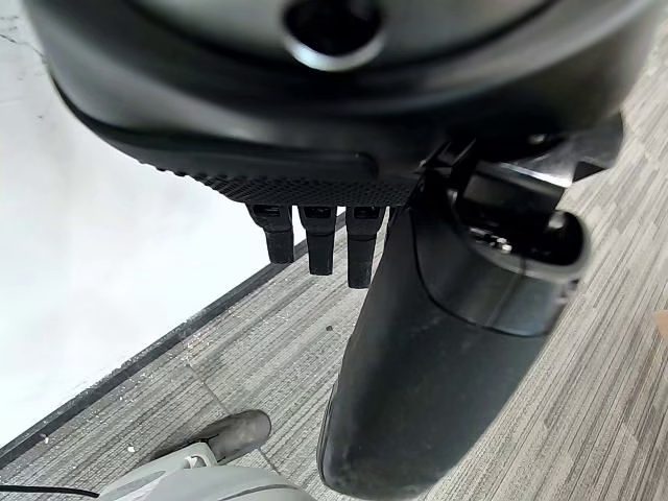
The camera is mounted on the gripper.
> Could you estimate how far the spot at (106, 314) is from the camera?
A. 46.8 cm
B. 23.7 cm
A.
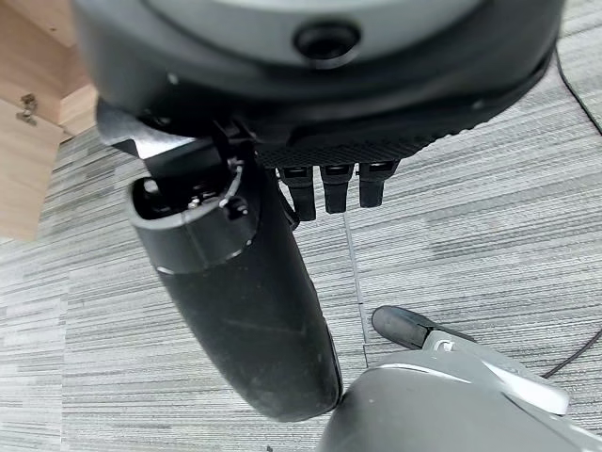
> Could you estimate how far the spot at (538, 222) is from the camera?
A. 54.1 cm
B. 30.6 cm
A.
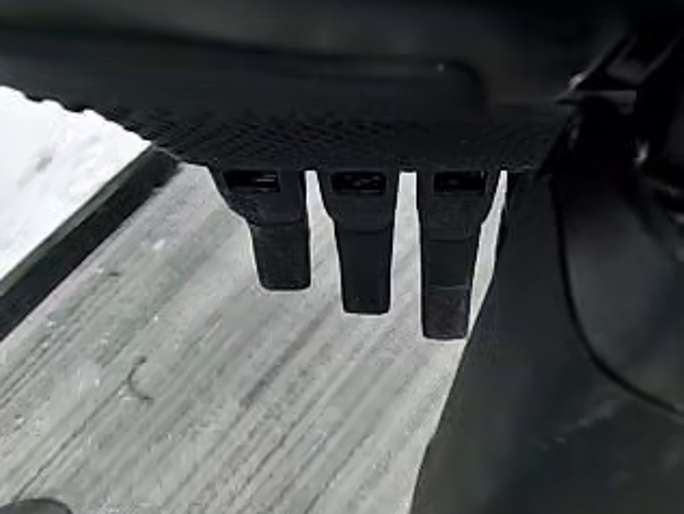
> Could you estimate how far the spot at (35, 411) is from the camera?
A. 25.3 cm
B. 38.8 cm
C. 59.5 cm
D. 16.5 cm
C.
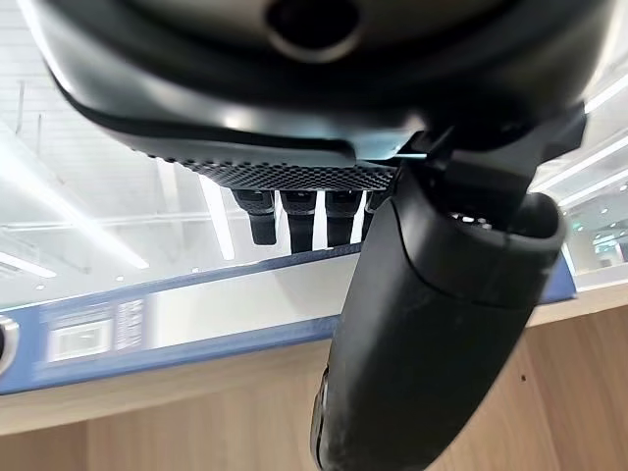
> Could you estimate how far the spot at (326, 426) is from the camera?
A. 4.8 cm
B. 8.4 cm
B.
